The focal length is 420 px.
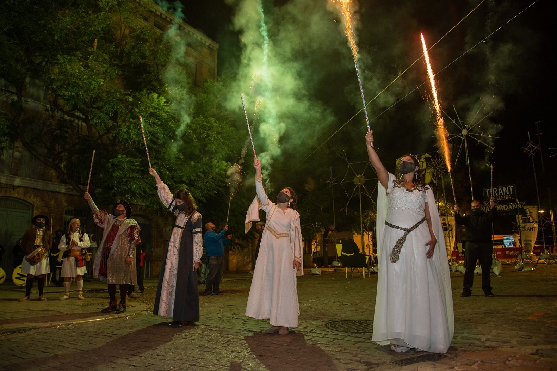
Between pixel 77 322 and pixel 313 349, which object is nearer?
pixel 313 349

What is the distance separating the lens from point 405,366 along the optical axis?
370 centimetres

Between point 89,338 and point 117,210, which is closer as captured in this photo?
point 89,338

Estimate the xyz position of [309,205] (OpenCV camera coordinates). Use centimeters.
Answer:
(217, 138, 2945)

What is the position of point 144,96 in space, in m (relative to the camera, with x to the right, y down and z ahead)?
(-4.91, -3.26, 15.51)

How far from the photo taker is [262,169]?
27469 mm

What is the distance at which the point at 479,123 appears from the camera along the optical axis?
61.9 feet

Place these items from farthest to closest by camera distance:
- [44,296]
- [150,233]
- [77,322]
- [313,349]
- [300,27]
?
[150,233], [300,27], [44,296], [77,322], [313,349]

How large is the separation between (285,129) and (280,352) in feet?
77.7

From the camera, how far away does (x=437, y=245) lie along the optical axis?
467 centimetres

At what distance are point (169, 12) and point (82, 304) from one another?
21.4m

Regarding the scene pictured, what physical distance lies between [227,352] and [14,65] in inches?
537

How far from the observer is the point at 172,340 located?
499 centimetres

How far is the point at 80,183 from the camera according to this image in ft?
67.3

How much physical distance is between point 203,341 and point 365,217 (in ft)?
87.9

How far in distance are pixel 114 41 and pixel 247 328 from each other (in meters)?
15.2

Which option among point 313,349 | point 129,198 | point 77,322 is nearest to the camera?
point 313,349

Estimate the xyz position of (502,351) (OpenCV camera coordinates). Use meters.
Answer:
(2.16, 1.60, 4.06)

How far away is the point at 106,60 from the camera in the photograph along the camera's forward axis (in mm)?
15188

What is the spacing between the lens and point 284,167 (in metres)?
29.5

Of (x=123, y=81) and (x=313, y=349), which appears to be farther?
(x=123, y=81)

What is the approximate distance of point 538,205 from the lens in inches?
734

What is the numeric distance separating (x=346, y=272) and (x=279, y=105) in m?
11.4
